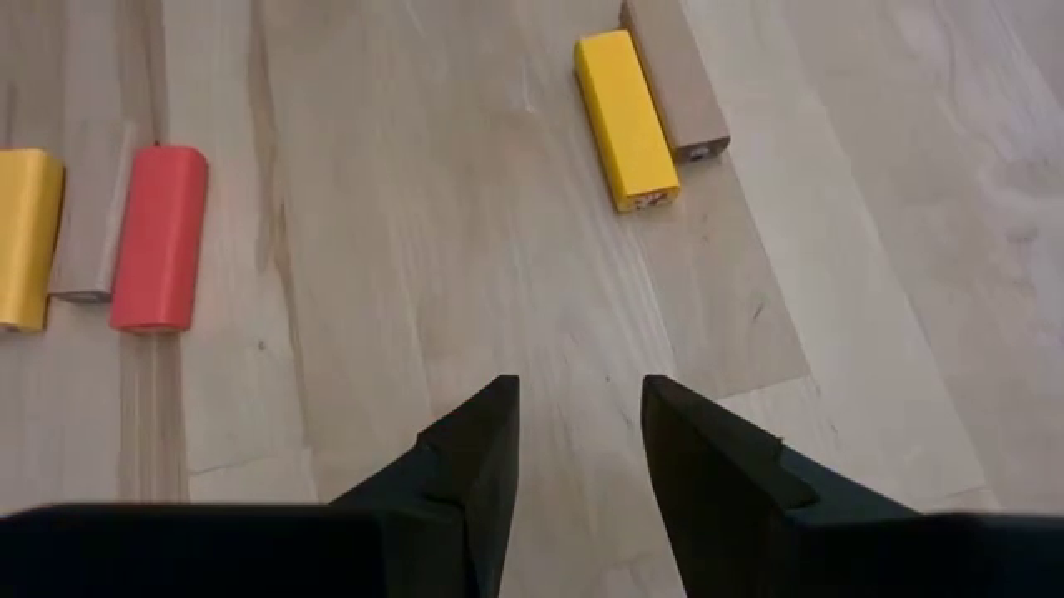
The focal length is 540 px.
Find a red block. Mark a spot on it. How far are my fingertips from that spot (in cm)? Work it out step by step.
Where the fingertips would meet: pixel (587, 394), depth ≈ 10.9 cm
Red block: pixel (168, 183), depth ≈ 21.2 cm
Forward = object depth - fingertip depth = 21.2 - 10.9 = 10.3 cm
Right of the fingertips ≈ -15.6 cm
Down from the fingertips ≈ -6.6 cm
Distance = √(forward² + right² + down²) = √(10.3² + (-15.6)² + (-6.6)²) = 19.8 cm
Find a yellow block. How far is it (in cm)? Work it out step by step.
Position in the image: (634, 148)
Opposite edges: (594, 128), (655, 111)
Size in the image = √((655 - 594)² + (128 - 111)²) = 63 px
Real size ≈ 2.5 cm
Depth = focal length × real size / size in the image = 540 × 2.5 / 63 = 21.4 cm
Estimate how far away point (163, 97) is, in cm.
24.1
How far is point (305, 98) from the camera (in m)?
0.238
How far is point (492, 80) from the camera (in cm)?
23.8
